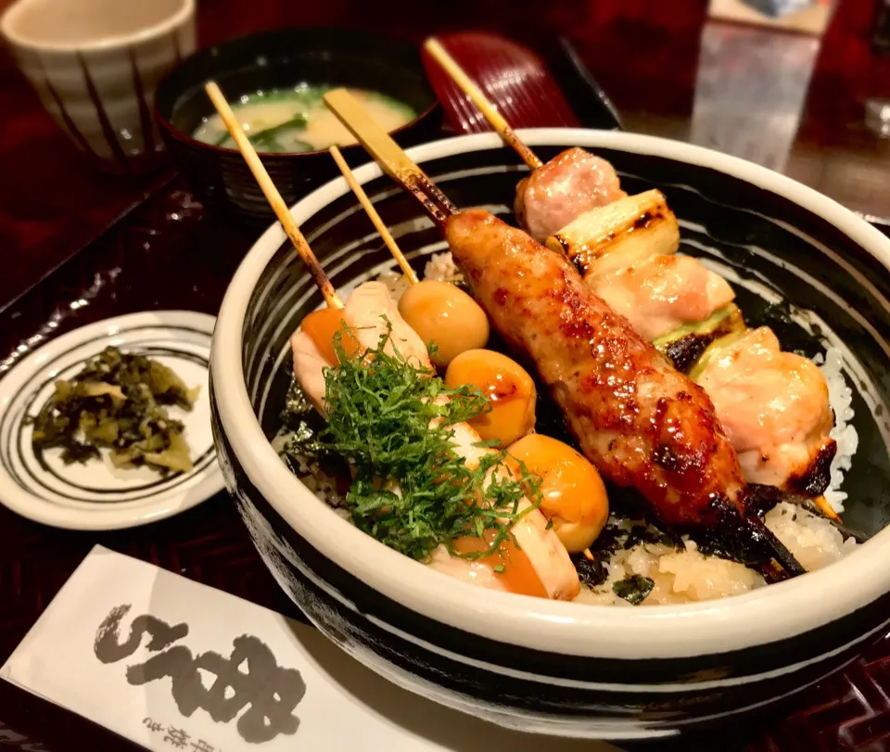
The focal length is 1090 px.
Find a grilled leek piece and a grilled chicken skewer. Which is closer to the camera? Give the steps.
Grilled leek piece: pixel (619, 234), depth ≈ 26.4 cm
Grilled chicken skewer: pixel (364, 334), depth ≈ 23.7 cm
Depths: 23.7 < 26.4
Answer: grilled chicken skewer
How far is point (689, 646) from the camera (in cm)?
18.2
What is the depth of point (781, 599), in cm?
18.4
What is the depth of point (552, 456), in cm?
23.1
